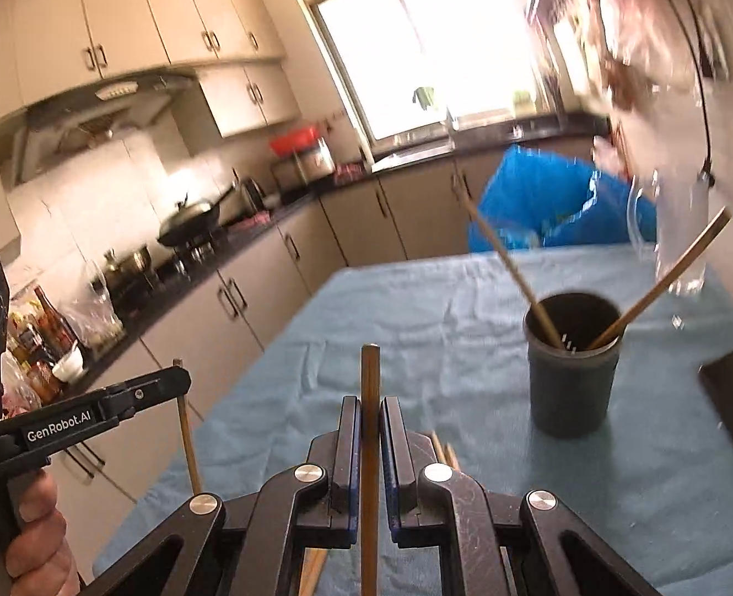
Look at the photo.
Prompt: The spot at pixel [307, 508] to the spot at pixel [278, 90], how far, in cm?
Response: Close to 231.2 cm.

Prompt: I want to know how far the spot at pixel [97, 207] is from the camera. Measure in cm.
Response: About 114.2 cm.

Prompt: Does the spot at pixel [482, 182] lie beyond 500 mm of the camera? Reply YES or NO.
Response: YES

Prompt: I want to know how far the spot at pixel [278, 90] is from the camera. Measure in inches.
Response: About 72.0 in.

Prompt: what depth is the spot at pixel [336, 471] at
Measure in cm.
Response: Roughly 7.7 cm.

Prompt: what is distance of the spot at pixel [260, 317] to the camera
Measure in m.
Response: It's about 1.323 m away.

